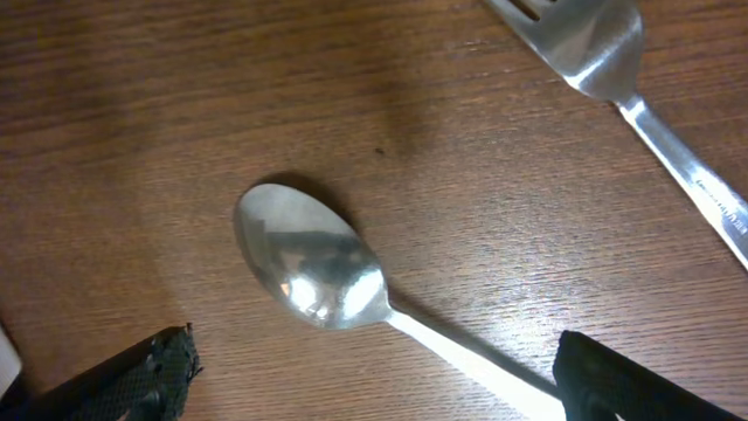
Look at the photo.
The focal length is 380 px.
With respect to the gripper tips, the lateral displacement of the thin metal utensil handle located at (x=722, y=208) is 0.134 meters right.
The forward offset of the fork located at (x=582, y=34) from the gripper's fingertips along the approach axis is 0.066 meters.
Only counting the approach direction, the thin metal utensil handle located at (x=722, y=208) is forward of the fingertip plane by 0.060 meters.
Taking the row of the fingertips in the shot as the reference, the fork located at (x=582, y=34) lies above it.
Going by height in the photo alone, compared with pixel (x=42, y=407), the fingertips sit higher.
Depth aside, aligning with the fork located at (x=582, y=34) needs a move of 0.070 meters right and 0.072 meters up.
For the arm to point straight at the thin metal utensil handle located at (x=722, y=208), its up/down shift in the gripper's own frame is 0.012 meters up.
